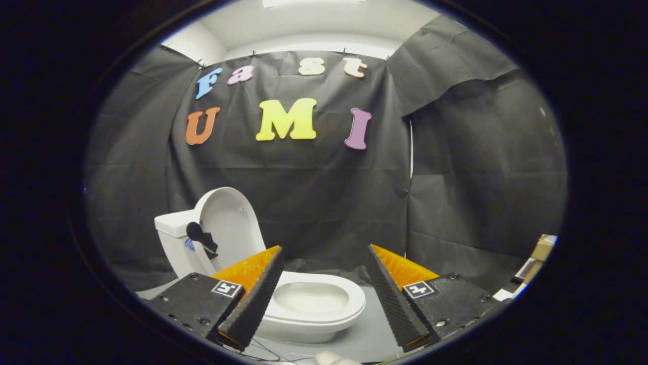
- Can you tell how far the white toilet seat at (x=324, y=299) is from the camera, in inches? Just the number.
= 19
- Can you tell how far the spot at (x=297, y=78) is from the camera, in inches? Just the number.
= 37
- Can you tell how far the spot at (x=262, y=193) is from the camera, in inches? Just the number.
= 41
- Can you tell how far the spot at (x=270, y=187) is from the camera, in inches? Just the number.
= 41
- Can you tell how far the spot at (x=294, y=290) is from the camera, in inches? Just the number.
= 19
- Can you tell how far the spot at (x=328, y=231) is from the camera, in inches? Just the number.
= 44
